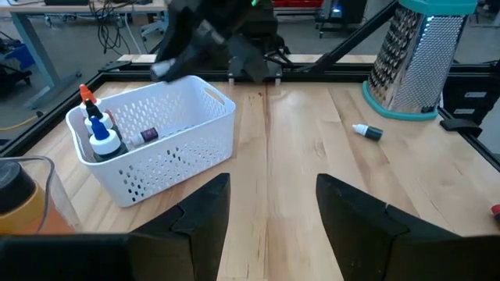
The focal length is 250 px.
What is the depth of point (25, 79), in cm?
247.8
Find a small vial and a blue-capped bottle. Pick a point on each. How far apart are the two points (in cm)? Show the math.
Small vial: at (372, 133), depth ≈ 41.4 cm
Blue-capped bottle: at (108, 147), depth ≈ 26.6 cm
Offset in the image plane ≈ 35.0 cm
Depth offset = 41.4 - 26.6 = 14.8 cm
Total distance = sqrt(offset in the image plane^2 + depth offset^2) = sqrt(35.0^2 + 14.8^2) = 38.0 cm
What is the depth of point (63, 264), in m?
0.035
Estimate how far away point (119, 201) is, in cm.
30.3
